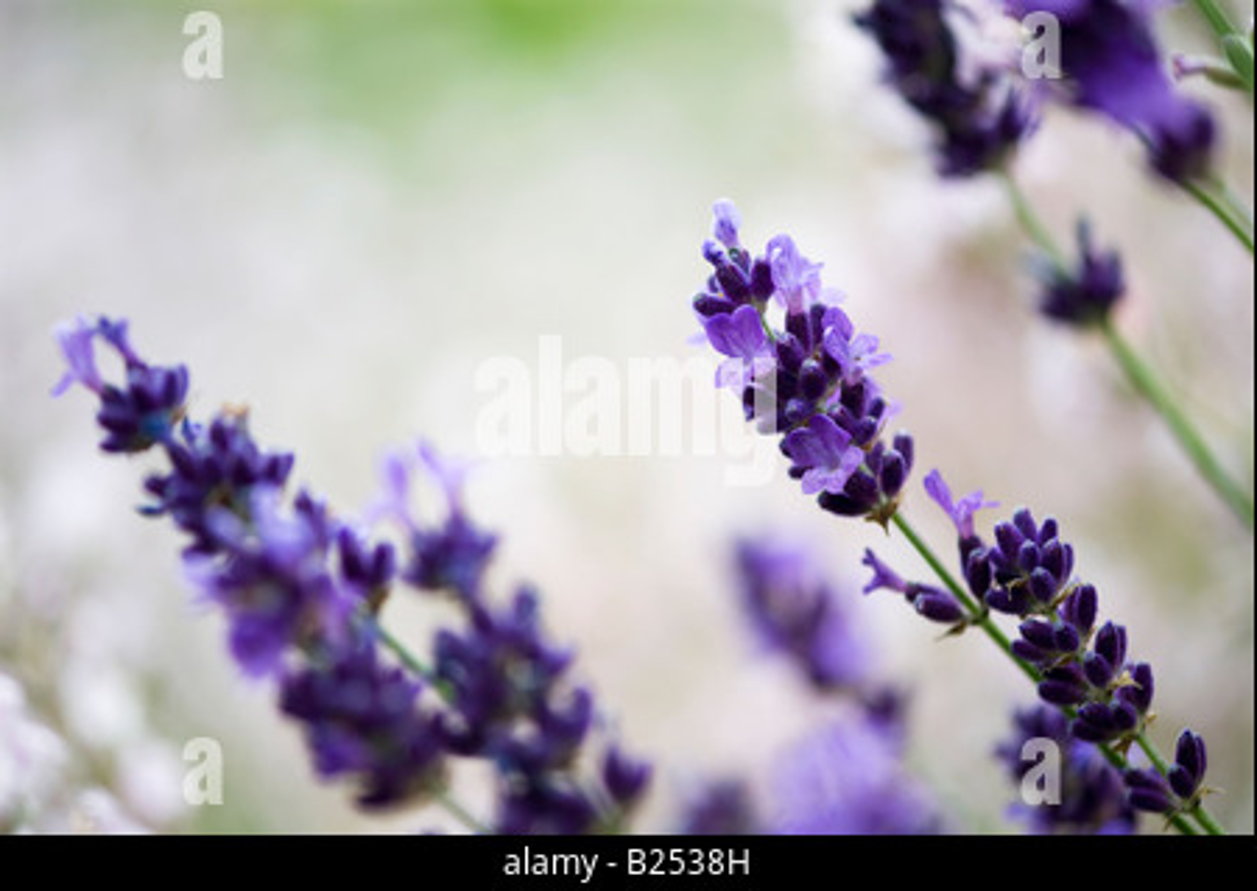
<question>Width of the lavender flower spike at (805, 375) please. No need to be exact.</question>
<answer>14 millimetres</answer>
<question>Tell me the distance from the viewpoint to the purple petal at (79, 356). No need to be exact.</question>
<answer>229 millimetres</answer>
